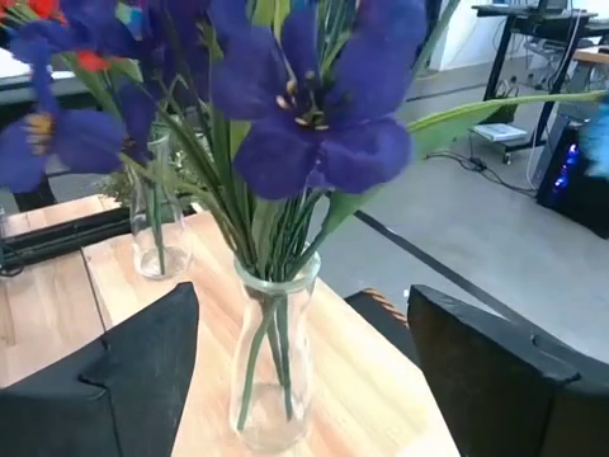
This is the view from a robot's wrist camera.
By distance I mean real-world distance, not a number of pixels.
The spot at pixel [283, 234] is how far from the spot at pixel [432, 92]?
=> Approximately 431.2 cm
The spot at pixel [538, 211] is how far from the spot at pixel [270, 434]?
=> Approximately 264.4 cm
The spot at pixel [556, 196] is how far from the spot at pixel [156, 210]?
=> Approximately 267.4 cm
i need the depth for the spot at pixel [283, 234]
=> Approximately 18.7 cm
